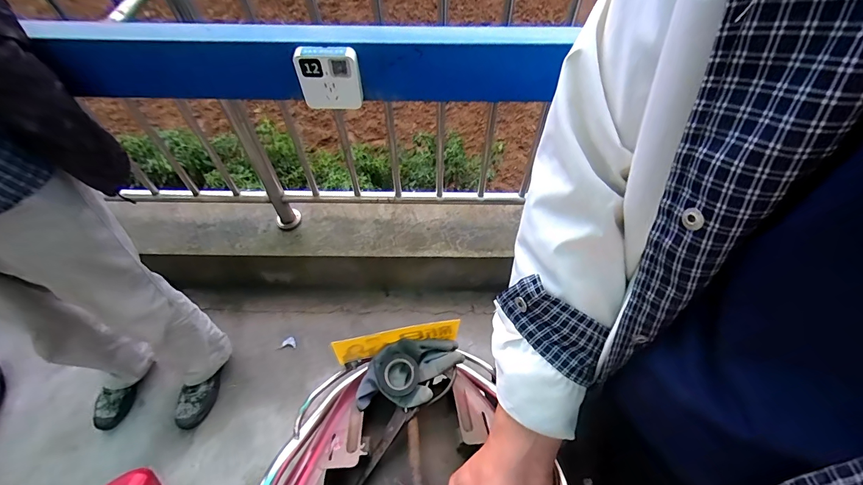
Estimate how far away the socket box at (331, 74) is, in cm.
57.4
